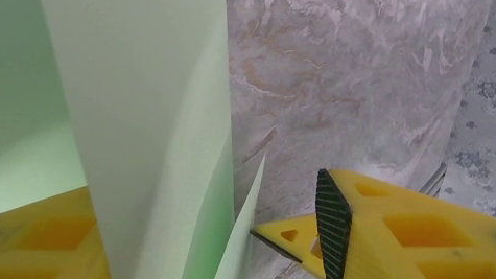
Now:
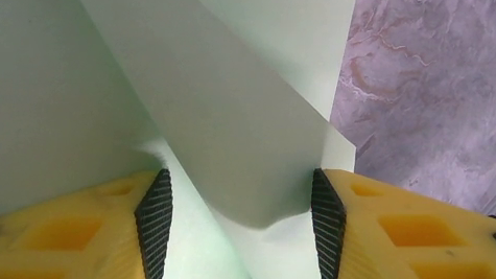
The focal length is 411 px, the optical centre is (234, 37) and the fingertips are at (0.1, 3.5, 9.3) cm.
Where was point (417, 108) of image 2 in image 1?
[315, 105]
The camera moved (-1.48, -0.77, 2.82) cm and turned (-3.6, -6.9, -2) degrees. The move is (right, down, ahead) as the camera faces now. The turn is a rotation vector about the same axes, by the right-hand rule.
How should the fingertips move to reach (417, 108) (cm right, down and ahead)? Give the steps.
In image 1: (315, 105)
Lens distortion: small
Corrected for the turn = (315, 105) rotated by (3.6, 6.9, 2) degrees = (365, 84)
Disparity in x = 365 - 417 = -52 px
Pixels from centre = 365 - 234 = 131 px
Depth = (focal length × move right - pixels from centre × move ahead) / disparity = (411 × (-1.48) - 131 × 2.82) / (-52) = (-608.28 - 369.42) / (-52) = -977.7 / (-52) = 18.8 cm
Right of the camera = (x - centre x) × depth / focal length = (417 - 234) × 18.8 / 411 = 8.4 cm
Down from the camera = (y - centre y) × depth / focal length = (108 - 37) × 18.8 / 411 = 3.2 cm
From the fingertips = (right, down, depth) - fingertips = (8.4, 3.2, 18.8) - (0.1, 3.5, 9.3) = (8.3, -0.3, 9.5) cm
Between the fingers? no
